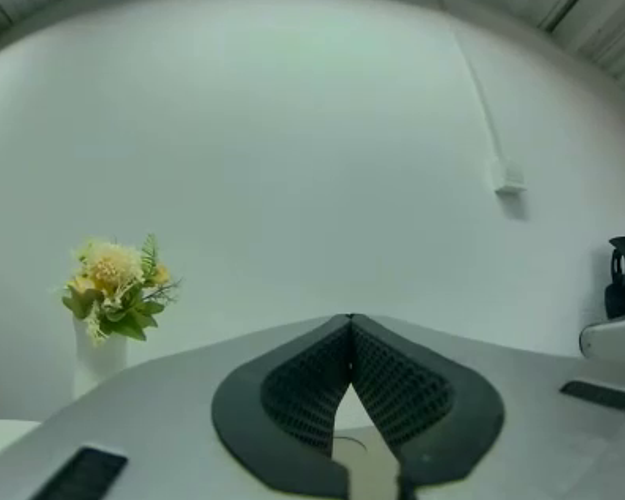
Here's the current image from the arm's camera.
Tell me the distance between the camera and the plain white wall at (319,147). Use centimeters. 51.2
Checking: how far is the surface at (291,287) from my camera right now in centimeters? 47.6
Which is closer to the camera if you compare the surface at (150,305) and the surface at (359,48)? surface at (150,305)
